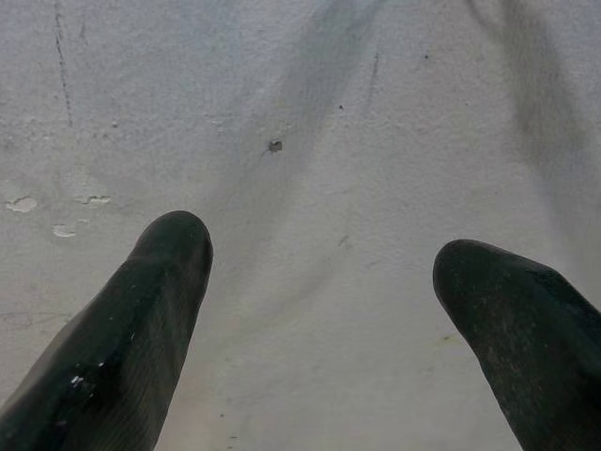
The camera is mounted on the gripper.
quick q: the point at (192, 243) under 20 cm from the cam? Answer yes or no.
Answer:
Yes.
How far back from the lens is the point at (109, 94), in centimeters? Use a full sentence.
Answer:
The depth of the point at (109, 94) is 18.2 cm.
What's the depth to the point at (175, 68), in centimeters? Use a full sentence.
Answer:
The point at (175, 68) sits 17.9 cm from the camera.
